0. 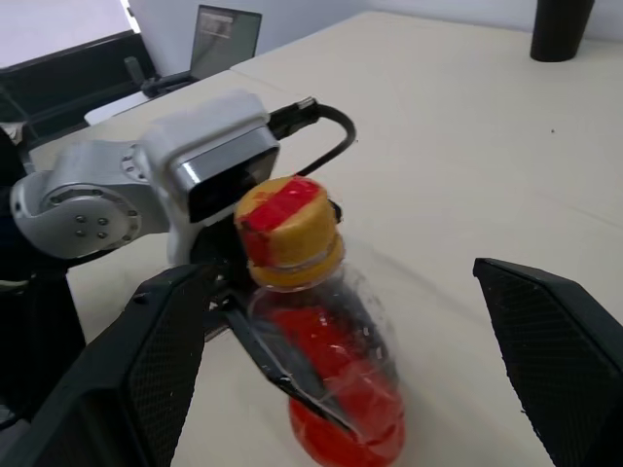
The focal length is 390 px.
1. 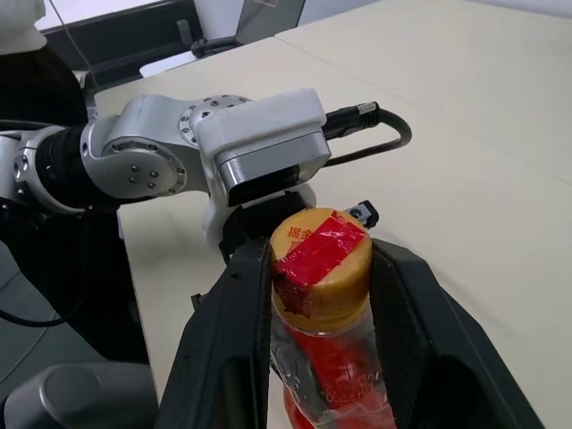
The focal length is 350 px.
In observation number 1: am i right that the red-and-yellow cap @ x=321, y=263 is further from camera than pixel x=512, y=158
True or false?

false

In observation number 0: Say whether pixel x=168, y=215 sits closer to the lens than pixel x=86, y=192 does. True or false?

true

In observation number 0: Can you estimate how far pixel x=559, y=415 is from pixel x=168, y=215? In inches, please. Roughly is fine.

About 6 inches, straight-line.

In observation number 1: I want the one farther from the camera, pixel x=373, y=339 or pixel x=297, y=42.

Probably pixel x=297, y=42.

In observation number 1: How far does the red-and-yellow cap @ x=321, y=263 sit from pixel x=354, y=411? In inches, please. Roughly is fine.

Just about 2 inches.

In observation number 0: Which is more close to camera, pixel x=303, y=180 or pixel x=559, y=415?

pixel x=559, y=415

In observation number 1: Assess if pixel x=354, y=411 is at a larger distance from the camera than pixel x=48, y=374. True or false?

false

